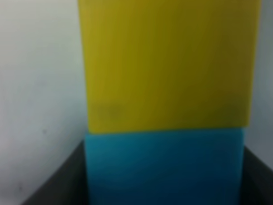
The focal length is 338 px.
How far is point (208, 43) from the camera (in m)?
0.088
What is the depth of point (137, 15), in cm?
8.5
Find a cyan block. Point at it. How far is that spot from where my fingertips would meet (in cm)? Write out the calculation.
Where the fingertips would meet: at (150, 156), depth: about 12.0 cm
Cyan block: at (164, 167), depth: about 9.7 cm
Forward = object depth - fingertip depth = 9.7 - 12.0 = -2.3 cm
Right of the fingertips: about 0.3 cm
Down from the fingertips: about -0.3 cm
Distance = sqrt(forward^2 + right^2 + down^2) = sqrt((-2.3)^2 + 0.3^2 + (-0.3)^2) = 2.3 cm
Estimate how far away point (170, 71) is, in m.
0.090
